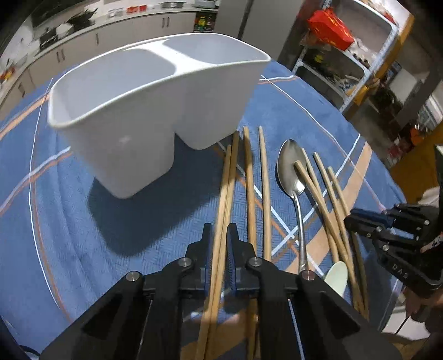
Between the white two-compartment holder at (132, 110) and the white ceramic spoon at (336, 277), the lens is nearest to the white two-compartment holder.
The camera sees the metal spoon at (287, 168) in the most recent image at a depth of 161 millimetres.
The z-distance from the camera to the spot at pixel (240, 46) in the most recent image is 116 millimetres.
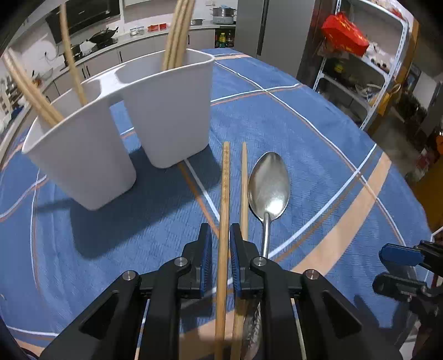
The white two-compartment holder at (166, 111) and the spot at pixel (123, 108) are 173 millimetres apart.
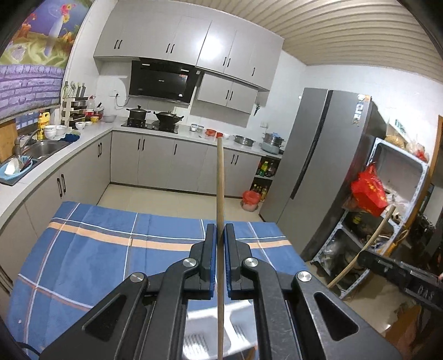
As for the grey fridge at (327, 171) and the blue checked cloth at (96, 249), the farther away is the grey fridge.
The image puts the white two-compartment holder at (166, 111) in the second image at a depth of 107 millimetres.
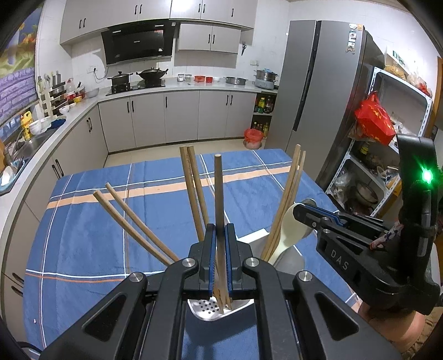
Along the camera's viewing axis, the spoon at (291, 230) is 206 millimetres out.
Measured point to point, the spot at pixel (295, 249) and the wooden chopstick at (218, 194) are 160 millimetres apart.
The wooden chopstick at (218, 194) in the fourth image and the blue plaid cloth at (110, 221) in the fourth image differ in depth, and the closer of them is the wooden chopstick.
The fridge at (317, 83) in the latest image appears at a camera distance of 1113 millimetres.
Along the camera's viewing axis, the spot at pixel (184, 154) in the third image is 2006 millimetres out.
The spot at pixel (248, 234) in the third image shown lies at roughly 564 millimetres from the camera.
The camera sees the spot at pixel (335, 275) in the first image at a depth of 117 millimetres.
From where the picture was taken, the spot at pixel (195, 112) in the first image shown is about 108 millimetres away.
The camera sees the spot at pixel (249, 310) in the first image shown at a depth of 106 millimetres.
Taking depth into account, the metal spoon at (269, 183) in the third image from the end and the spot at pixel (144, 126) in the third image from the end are 105 millimetres apart.
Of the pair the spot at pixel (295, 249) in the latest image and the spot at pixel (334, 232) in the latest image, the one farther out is the spot at pixel (295, 249) in the latest image.
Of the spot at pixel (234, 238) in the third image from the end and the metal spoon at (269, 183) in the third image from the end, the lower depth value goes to the spot at pixel (234, 238) in the third image from the end.
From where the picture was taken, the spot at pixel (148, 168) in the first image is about 116 millimetres away.
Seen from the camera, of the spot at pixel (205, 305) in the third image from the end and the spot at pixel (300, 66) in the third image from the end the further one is the spot at pixel (300, 66) in the third image from the end.
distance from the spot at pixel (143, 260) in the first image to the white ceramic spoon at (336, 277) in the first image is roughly 171 millimetres
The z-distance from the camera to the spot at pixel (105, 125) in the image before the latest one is 1589 millimetres.
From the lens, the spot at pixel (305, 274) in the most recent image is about 63 millimetres away.
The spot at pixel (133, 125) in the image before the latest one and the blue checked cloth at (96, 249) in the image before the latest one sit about 1917 millimetres from each other.
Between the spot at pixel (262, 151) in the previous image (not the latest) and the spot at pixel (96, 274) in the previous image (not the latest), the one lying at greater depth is the spot at pixel (262, 151) in the previous image (not the latest).
